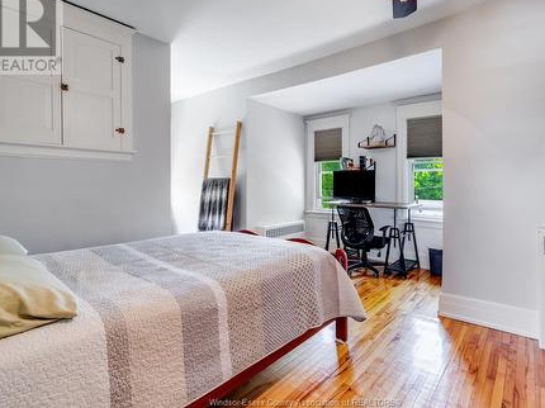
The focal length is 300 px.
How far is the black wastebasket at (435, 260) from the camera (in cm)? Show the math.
Edge pixels: (435, 248), (435, 276)
Physical size ≈ 33.6 cm
Size in the image = 276 - 248 = 28 px
Distance from the camera = focal length · physical size / size in the image = 300 · 33.6 / 28 = 360.0 cm
